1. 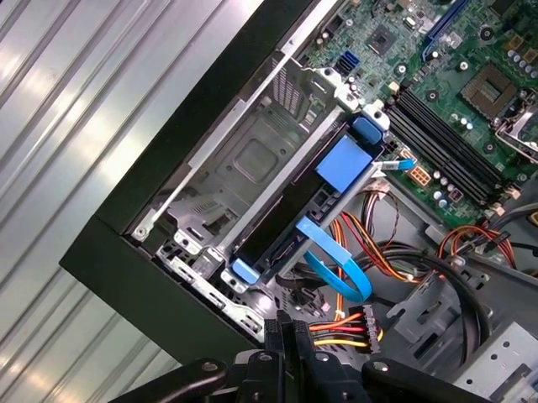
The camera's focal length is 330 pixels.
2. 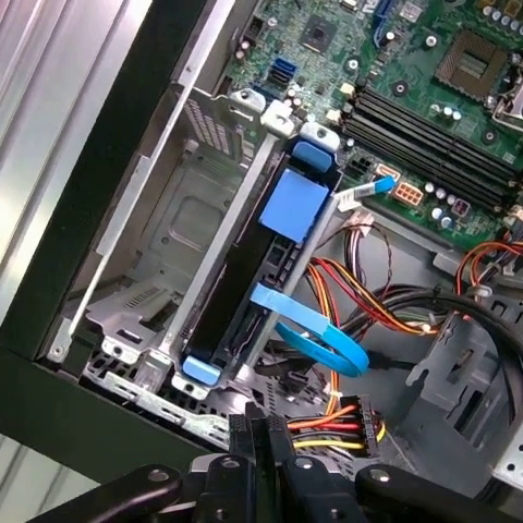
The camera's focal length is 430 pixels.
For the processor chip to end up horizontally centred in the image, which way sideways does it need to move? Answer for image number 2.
left
